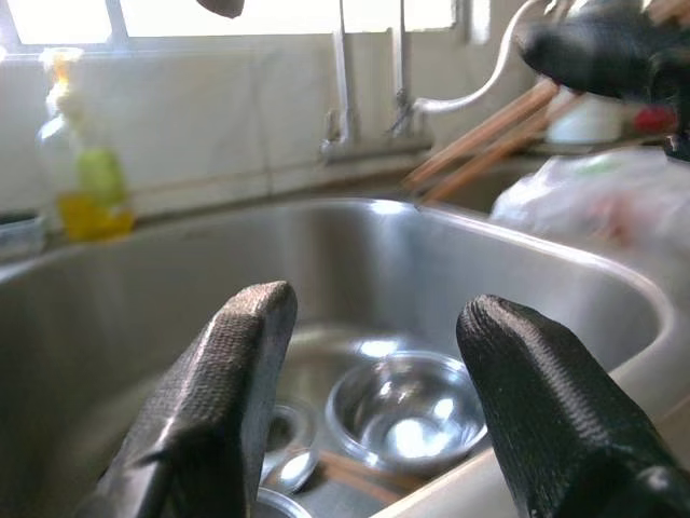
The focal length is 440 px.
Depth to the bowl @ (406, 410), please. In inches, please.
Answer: I'd estimate 18.0 inches.
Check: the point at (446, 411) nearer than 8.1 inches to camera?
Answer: No.
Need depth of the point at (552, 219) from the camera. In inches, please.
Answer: The depth is 14.8 inches.
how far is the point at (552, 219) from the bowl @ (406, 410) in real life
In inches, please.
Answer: About 9.4 inches apart.
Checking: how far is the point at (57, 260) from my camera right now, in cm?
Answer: I'd estimate 43.2 centimeters.
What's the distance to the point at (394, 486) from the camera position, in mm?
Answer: About 382 millimeters from the camera.
